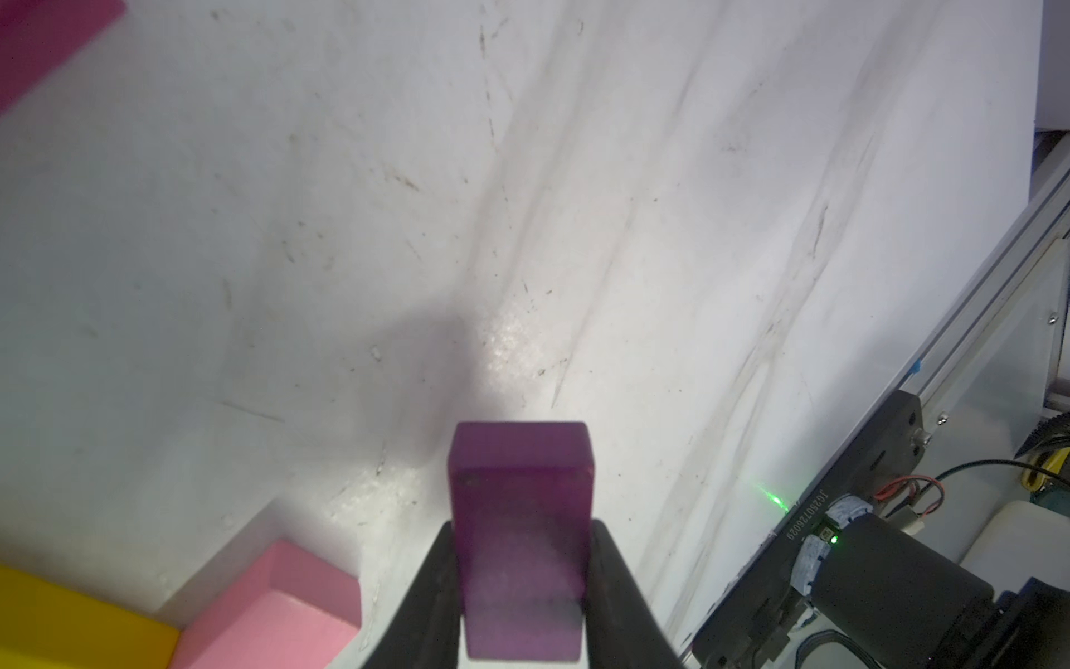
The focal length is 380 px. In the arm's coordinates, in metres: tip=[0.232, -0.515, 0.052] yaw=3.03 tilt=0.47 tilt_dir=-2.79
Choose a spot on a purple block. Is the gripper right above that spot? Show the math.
Purple block: at (521, 491)
Spot straight below the gripper: (526, 542)
Gap right in the image ≈ -0.007 m
Gap up in the image ≈ 0.025 m
Image right, in the arm's axes = (cos(yaw), sin(yaw)) = (cos(3.03), sin(3.03)) = (-0.994, 0.111)
Image up, in the arm's axes = (-sin(yaw), cos(yaw)) = (-0.111, -0.994)
Move = gap right · image right + gap up · image up = -0.007 · (-0.994, 0.111) + 0.025 · (-0.111, -0.994) = (0.004, -0.026) m
Goal = tip + move = (0.232, -0.515) + (0.004, -0.026) = (0.236, -0.541) m
Length of the move = √(0.004² + (-0.026)²) = 0.026 m
Lined up (within 0.02 m)? 0.026 ≥ 0.02, so no
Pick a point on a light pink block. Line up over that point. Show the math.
Light pink block: at (272, 613)
Spot straight below the gripper: (526, 542)
Gap right in the image ≈ -0.058 m
Gap up in the image ≈ -0.009 m
Image right, in the arm's axes = (cos(yaw), sin(yaw)) = (cos(3.03), sin(3.03)) = (-0.994, 0.111)
Image up, in the arm's axes = (-sin(yaw), cos(yaw)) = (-0.111, -0.994)
Move = gap right · image right + gap up · image up = -0.058 · (-0.994, 0.111) + (-0.009) · (-0.111, -0.994) = (0.059, 0.003) m
Goal = tip + move = (0.232, -0.515) + (0.059, 0.003) = (0.291, -0.512) m
Length of the move = √(0.059² + 0.003²) = 0.059 m
Already lined up (within 0.02 m)? 0.059 ≥ 0.02, so no
